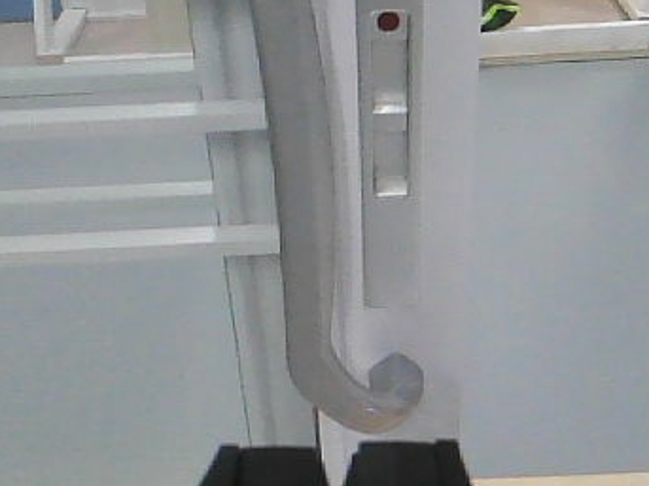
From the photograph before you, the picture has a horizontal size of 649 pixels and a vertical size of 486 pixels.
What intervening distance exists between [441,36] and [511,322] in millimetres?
1338

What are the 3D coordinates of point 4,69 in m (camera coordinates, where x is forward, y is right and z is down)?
(0.454, -0.154, -0.083)

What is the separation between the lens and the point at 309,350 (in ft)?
1.359

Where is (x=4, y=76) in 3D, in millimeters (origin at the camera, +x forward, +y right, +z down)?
(445, -150, -78)

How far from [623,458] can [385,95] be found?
3.736ft

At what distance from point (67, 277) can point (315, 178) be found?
6.76 inches

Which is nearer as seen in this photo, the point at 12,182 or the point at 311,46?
the point at 311,46

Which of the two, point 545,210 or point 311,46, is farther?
point 545,210

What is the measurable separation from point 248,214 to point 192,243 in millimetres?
32

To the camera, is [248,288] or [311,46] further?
[248,288]

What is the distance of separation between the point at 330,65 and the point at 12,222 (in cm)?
18.7

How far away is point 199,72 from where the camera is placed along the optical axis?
40.1 centimetres

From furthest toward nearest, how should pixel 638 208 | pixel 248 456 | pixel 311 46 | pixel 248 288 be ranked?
1. pixel 638 208
2. pixel 248 288
3. pixel 311 46
4. pixel 248 456

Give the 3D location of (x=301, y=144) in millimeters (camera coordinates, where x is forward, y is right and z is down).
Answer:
(363, -9, -38)

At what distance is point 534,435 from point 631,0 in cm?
178.1

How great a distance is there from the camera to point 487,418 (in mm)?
1474

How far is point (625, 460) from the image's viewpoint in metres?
1.391

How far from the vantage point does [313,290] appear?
40.3 centimetres

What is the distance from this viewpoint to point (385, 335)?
1.536 feet

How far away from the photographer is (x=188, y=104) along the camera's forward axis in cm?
41.2

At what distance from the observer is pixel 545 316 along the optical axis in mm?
1682

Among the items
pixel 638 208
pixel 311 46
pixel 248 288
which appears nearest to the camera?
pixel 311 46

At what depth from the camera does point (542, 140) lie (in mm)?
2217
